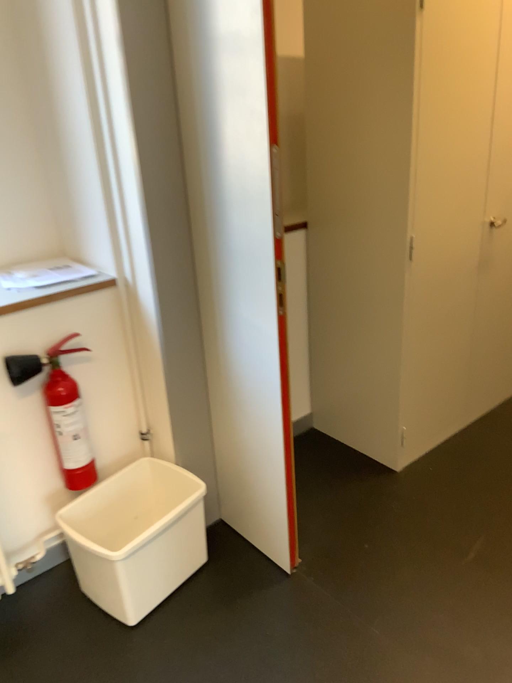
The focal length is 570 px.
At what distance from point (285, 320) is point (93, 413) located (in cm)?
95

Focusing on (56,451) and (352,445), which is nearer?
(56,451)

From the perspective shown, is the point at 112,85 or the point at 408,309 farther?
the point at 408,309

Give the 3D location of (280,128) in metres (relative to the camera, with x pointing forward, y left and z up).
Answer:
(2.50, -0.11, 0.90)

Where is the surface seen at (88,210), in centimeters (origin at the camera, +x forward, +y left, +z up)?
(195, 57, 42)

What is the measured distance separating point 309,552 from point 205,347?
809mm

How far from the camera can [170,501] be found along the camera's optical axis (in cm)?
201

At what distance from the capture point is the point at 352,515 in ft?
7.07

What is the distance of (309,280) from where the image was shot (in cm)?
249

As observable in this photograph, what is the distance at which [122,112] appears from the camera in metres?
1.60

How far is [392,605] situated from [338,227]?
4.46 ft

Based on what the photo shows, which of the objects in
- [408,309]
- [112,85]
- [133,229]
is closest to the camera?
[112,85]

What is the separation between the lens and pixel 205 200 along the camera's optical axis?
1.67m

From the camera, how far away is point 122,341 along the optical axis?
198 centimetres

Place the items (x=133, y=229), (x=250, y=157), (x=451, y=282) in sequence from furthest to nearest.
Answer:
(x=451, y=282), (x=133, y=229), (x=250, y=157)

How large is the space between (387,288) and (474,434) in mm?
917

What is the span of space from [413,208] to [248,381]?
34.7 inches

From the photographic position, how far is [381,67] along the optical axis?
74.6 inches

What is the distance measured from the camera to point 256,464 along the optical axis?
6.14ft

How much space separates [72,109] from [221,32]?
0.64m

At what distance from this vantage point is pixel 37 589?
1.91 meters

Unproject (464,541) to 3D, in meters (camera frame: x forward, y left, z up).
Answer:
(1.99, -0.73, -0.73)
